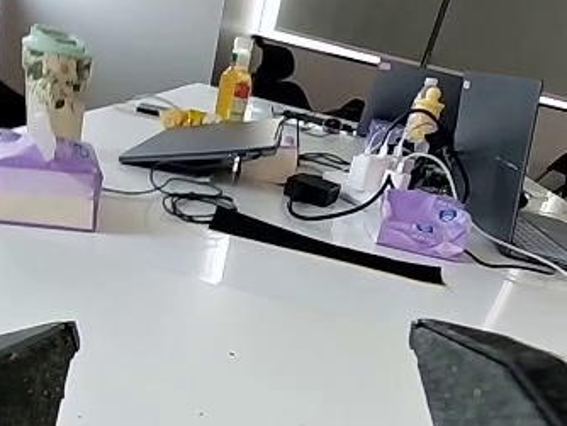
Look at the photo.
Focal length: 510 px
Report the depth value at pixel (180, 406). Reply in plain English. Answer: 28.9 centimetres, roughly.
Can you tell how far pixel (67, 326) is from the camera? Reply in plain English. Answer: Maybe 9.0 centimetres.
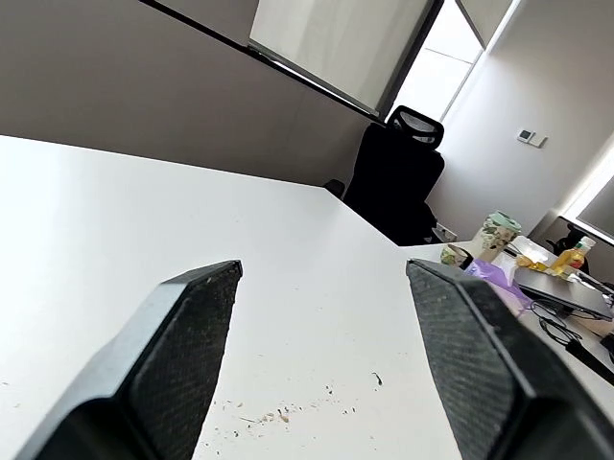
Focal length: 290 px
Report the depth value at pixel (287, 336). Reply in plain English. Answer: 28.6 centimetres, roughly.
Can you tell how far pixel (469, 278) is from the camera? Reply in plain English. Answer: Maybe 7.3 centimetres.
